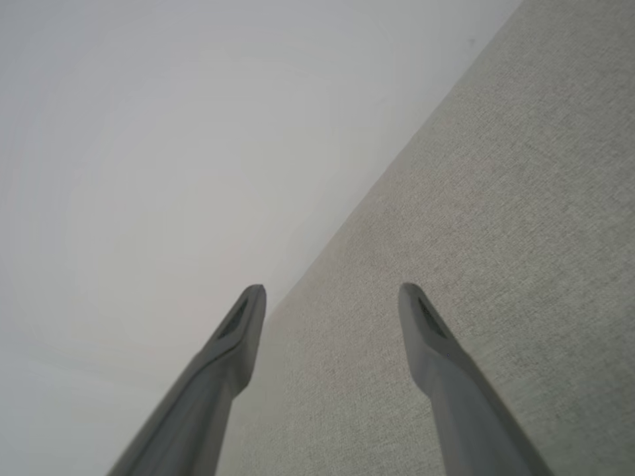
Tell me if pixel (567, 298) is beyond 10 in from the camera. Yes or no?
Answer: no
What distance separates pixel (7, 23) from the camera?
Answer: around 0.463 m
